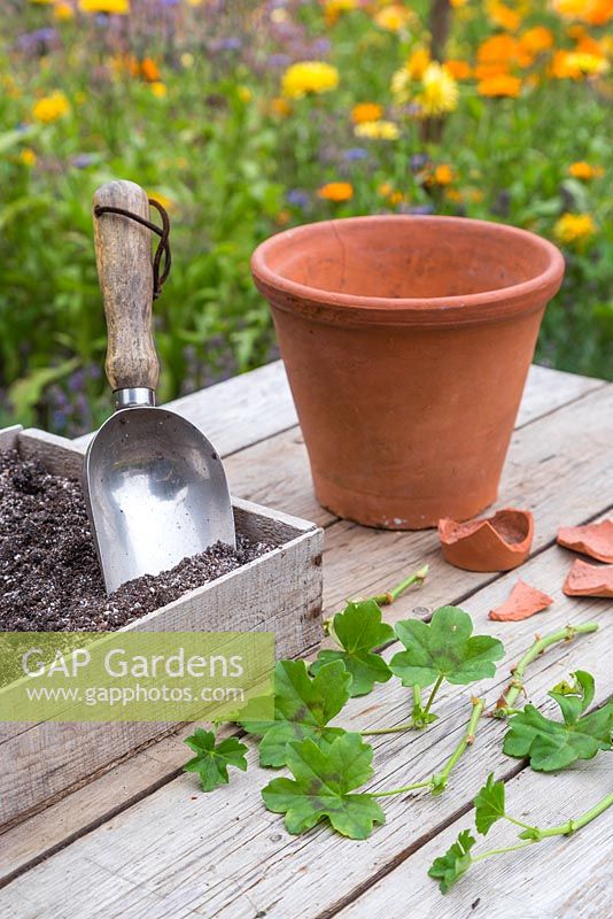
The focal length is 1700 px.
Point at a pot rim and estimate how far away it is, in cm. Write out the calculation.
Pixel: (410, 306)
Edges: (254, 278), (559, 280)
Size in pixels = √((559 - 254)² + (280 - 278)²) = 305 px
True size ≈ 19.4 cm
Depth = focal length · true size / size in pixels = 1700 · 19.4 / 305 = 108.1 cm
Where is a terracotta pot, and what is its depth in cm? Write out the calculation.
Pixel: (408, 355)
Edges: (405, 527), (408, 217)
Size in pixels = √((408 - 405)² + (527 - 217)²) = 310 px
True size ≈ 20.7 cm
Depth = focal length · true size / size in pixels = 1700 · 20.7 / 310 = 113.5 cm
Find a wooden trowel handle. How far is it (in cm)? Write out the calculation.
Pixel: (125, 286)
Edges: (118, 180), (132, 387)
Size in pixels = √((132 - 118)² + (387 - 180)²) = 207 px
True size ≈ 12.4 cm
Depth = focal length · true size / size in pixels = 1700 · 12.4 / 207 = 101.8 cm
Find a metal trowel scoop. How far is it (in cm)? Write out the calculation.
Pixel: (144, 440)
Edges: (113, 182), (161, 568)
Size in pixels = √((161 - 113)² + (568 - 182)²) = 389 px
True size ≈ 23.3 cm
Depth = focal length · true size / size in pixels = 1700 · 23.3 / 389 = 101.8 cm
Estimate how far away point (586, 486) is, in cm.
122.1
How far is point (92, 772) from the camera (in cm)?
91.8
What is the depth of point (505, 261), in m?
1.20
